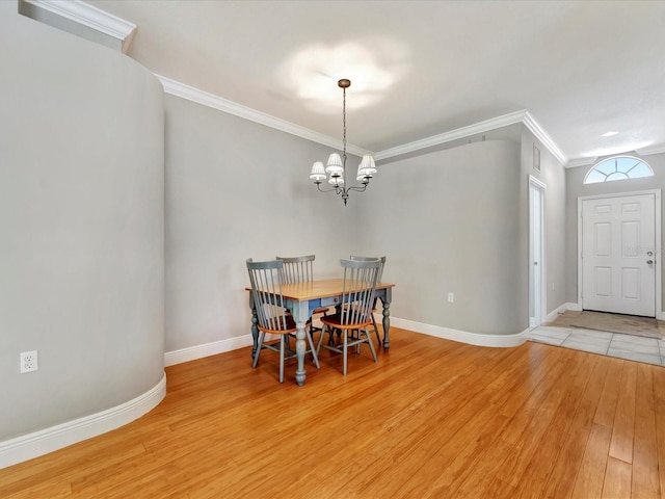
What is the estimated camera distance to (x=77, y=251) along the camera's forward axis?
6.09 feet

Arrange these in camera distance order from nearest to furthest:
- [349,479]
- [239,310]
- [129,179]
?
[349,479]
[129,179]
[239,310]

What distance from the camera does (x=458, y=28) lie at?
223 centimetres

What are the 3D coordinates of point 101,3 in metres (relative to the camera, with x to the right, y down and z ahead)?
(-1.57, -1.67, 2.03)

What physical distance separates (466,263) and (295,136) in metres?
2.81

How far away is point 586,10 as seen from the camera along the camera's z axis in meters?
2.06

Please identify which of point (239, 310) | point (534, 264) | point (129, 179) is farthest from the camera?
point (534, 264)

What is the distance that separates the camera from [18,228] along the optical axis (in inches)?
65.9

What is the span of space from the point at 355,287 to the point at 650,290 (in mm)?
5420

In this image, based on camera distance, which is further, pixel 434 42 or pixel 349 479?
pixel 434 42

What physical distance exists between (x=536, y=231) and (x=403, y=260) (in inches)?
81.5

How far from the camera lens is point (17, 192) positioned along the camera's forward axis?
1673mm

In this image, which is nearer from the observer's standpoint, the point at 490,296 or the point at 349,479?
the point at 349,479

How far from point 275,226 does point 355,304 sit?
1610 mm

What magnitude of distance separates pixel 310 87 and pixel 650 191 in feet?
19.0

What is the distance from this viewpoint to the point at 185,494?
55.9 inches

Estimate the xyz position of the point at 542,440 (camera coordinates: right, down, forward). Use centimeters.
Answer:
(129, 117, 184)

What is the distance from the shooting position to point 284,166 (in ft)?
13.0

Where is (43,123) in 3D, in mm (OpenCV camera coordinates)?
(-1705, -744, 1763)

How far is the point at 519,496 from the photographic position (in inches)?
55.6

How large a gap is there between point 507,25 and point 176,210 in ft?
10.6

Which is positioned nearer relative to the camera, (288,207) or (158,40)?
(158,40)

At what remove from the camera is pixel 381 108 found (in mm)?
3537
